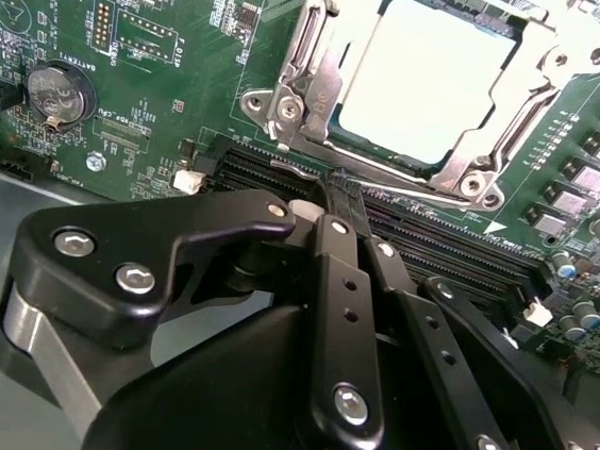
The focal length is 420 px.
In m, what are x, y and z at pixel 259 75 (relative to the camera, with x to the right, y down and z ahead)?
(-0.014, -0.050, 0.141)

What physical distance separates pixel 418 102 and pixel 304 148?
1.63 inches

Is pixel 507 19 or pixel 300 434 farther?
pixel 507 19

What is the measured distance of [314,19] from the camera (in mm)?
125

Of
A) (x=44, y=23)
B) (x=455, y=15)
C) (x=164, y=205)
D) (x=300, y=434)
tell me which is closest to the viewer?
(x=300, y=434)

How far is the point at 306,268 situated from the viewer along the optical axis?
10.8 cm

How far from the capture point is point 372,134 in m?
0.14

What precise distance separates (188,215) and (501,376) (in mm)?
82

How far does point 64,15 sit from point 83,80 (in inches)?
0.81

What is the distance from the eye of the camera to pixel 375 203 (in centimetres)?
16.0

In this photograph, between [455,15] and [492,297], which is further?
[492,297]

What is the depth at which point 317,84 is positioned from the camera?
0.438 ft

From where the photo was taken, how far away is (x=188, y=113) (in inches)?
5.98

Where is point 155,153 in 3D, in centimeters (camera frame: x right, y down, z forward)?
(-5.6, -2.8, 16.3)

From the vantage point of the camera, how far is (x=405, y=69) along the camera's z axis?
0.418ft

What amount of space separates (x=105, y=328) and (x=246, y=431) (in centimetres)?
2.8

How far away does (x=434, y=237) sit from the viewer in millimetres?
167

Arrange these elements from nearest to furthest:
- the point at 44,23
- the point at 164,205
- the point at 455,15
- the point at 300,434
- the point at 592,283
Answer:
the point at 300,434 → the point at 164,205 → the point at 455,15 → the point at 44,23 → the point at 592,283

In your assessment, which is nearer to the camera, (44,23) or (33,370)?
(33,370)

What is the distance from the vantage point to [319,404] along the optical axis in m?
0.06

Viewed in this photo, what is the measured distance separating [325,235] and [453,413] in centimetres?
5.5

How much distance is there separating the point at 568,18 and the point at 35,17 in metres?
0.17

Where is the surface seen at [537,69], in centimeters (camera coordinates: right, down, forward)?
(7.2, -4.7, 12.6)
